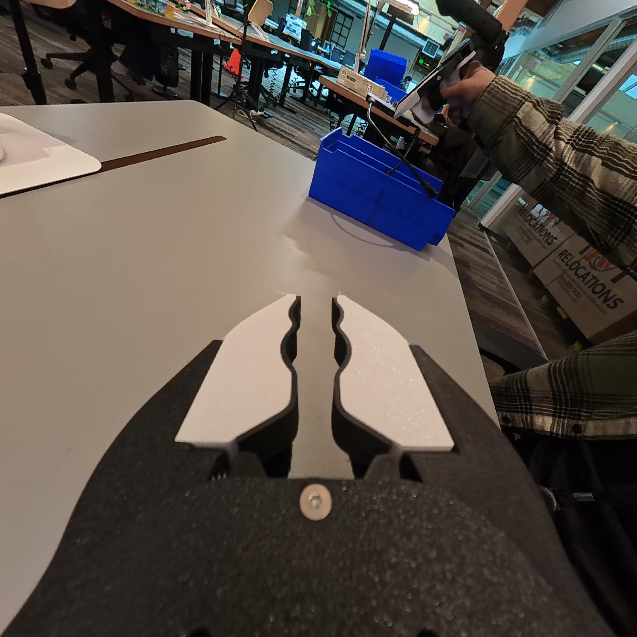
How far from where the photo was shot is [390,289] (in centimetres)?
42.3

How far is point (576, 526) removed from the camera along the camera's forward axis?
0.29m

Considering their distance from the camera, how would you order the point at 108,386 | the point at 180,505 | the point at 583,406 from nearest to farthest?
the point at 180,505
the point at 108,386
the point at 583,406

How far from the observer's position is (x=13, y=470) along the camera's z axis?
147 mm

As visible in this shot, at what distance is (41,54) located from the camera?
235.6 centimetres

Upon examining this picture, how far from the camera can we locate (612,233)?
41.5 cm

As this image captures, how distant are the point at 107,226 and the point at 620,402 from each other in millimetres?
622

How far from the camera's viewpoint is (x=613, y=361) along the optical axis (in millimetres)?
343

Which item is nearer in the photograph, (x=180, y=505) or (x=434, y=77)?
(x=180, y=505)

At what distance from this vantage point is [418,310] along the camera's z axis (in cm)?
40.9

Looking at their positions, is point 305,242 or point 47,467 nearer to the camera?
point 47,467

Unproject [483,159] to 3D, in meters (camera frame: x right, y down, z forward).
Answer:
(0.948, -0.911, 1.534)

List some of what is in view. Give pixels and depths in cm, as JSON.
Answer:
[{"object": "white board", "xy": [41, 162], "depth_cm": 31.7}, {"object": "white table", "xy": [172, 241], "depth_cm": 31.4}, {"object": "bin", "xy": [372, 203], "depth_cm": 52.3}, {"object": "dark strip", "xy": [165, 151], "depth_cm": 45.4}]

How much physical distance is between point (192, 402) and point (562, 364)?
519 mm

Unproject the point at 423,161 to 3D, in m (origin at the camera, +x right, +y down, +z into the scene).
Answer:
(0.667, -0.993, 1.692)

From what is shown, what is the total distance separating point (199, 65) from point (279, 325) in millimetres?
3548

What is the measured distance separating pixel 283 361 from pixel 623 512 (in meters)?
0.41

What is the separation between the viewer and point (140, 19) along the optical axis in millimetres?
1798
